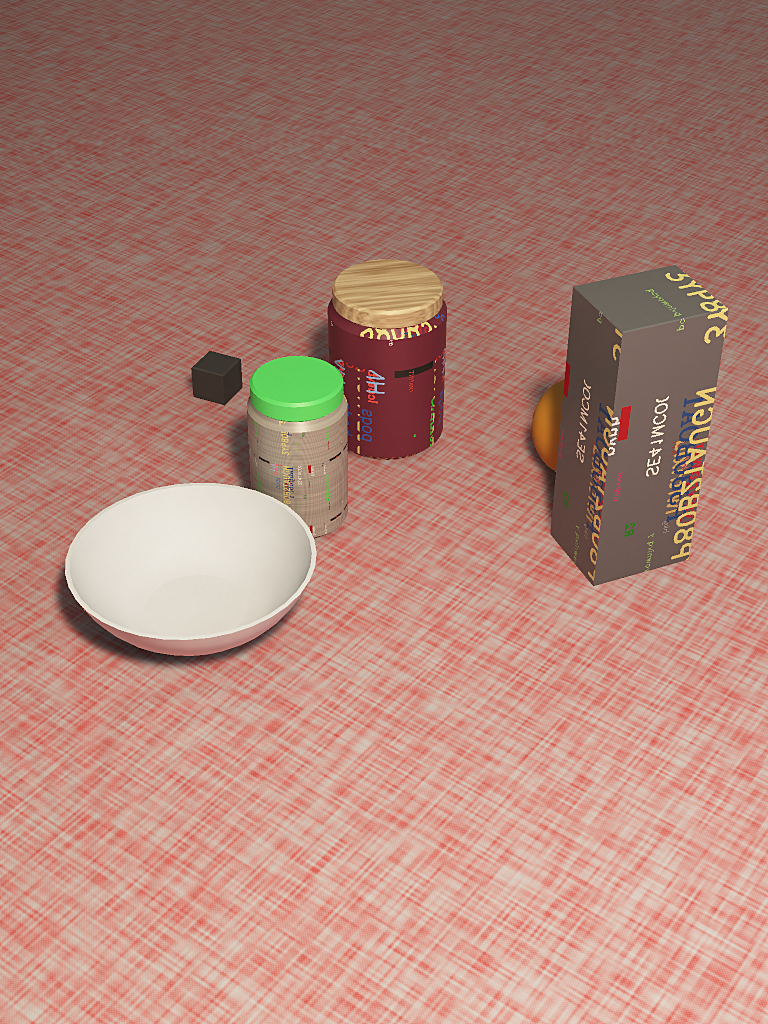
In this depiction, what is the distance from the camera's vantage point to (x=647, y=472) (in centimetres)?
100.9

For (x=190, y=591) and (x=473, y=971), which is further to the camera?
(x=190, y=591)

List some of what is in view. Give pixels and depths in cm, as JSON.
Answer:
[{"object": "block", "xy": [217, 377], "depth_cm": 121.0}, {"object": "jar", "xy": [389, 355], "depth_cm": 110.5}]

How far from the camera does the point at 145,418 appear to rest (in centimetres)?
120.9

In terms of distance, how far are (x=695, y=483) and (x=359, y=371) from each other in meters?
0.253

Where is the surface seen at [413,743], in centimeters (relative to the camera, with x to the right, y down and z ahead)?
(1.8, 13.8, 93.4)

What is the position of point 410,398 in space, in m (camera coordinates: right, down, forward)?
(0.019, -0.082, 1.131)

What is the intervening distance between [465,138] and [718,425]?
1.836 feet

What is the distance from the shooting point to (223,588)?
104.1cm

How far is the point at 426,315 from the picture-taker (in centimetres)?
110.2

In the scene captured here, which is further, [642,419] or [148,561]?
[148,561]

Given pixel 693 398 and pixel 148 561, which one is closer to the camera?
pixel 693 398

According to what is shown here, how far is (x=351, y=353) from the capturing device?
111.4cm

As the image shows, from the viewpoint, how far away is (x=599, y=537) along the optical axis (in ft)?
3.365

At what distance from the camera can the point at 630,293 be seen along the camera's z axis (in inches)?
38.15

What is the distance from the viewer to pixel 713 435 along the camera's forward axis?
1.196m

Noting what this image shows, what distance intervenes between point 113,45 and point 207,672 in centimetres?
108.9

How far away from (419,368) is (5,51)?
0.941 meters
